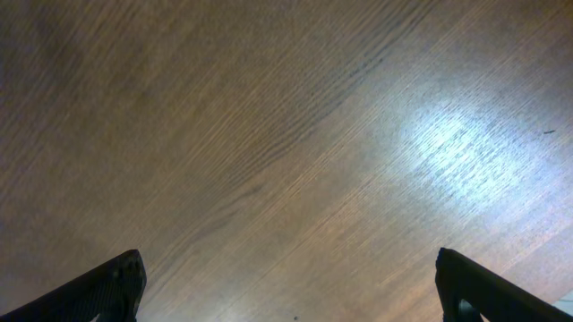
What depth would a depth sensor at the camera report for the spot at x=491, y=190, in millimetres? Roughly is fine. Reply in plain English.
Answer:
The spot at x=491, y=190 lies at roughly 296mm from the camera.
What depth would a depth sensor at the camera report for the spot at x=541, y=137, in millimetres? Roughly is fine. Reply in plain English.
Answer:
The spot at x=541, y=137 lies at roughly 279mm from the camera.
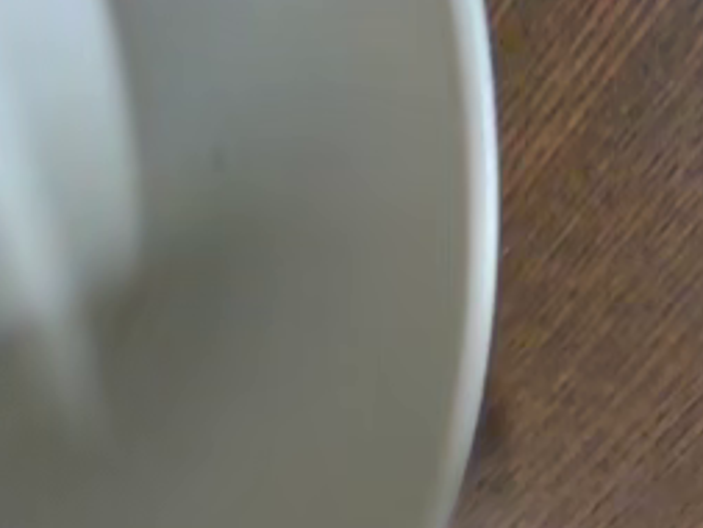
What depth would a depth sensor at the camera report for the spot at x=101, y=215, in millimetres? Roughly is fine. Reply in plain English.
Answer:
The spot at x=101, y=215 lies at roughly 121mm from the camera.
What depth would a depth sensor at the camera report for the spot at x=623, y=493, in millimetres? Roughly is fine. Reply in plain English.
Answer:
The spot at x=623, y=493 lies at roughly 128mm from the camera.
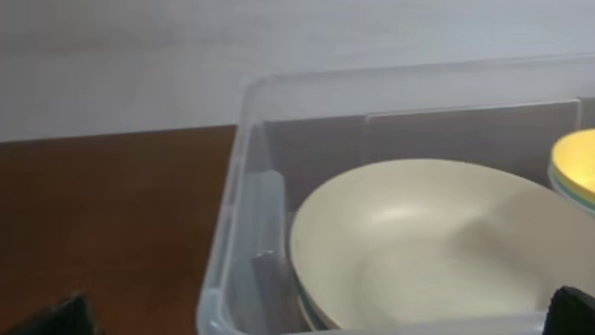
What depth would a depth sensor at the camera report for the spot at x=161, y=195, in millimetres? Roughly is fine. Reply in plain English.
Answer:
The spot at x=161, y=195 lies at roughly 506mm from the camera.
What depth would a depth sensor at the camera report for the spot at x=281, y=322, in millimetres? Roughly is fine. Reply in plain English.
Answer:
The spot at x=281, y=322 lies at roughly 277mm from the camera.
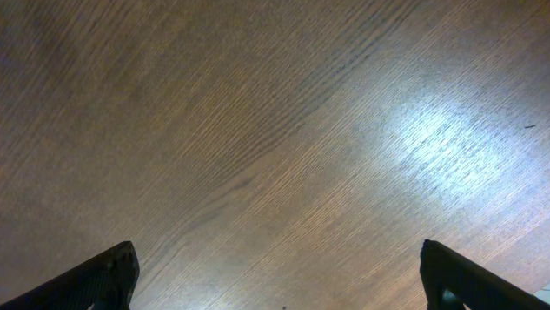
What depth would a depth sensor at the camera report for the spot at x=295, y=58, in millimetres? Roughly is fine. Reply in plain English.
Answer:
The spot at x=295, y=58 lies at roughly 244mm from the camera.
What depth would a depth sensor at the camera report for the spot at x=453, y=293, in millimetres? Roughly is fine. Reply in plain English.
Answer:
The spot at x=453, y=293 lies at roughly 74mm from the camera.
